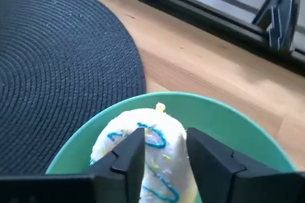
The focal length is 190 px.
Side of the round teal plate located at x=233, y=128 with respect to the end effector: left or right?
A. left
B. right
B
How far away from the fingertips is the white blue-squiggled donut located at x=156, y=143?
1.0cm
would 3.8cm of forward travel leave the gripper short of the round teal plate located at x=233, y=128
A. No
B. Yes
B
